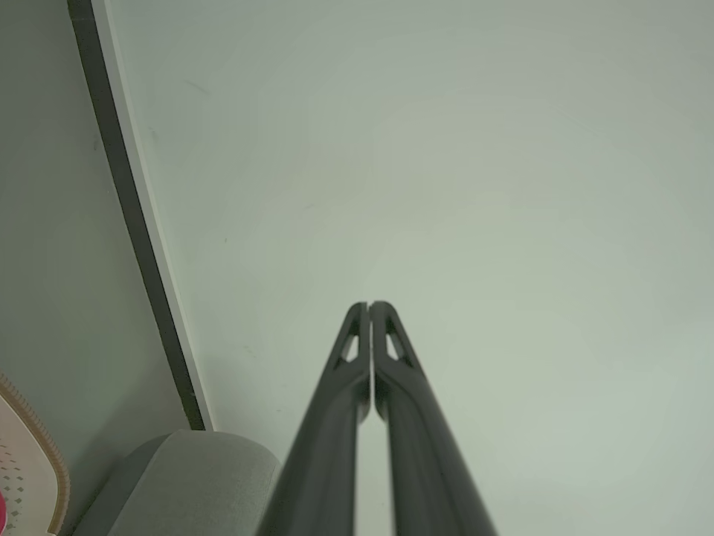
Query: How far is the basket at x=24, y=440 from where the picture was taken? Use meters. Number only.
Result: 0.374
Query: How far is pixel x=68, y=32 from where the picture was taken? Use meters. Number only.
Result: 0.580
Query: How far is pixel x=349, y=159 from where the picture was taken? Use meters. Number only.
Result: 0.670
Query: How far is pixel x=657, y=254 from where the picture was taken? Use meters. Number only.
Result: 0.718
Query: How far is pixel x=609, y=163 from where the picture was taken? Use meters. Number only.
Result: 0.650
Query: How far is pixel x=579, y=219 from where the picture was taken? Use meters. Number only.
Result: 0.698
Query: How far is pixel x=579, y=219 located from the basket at x=24, y=440? Use meters. Number only.
Result: 0.906
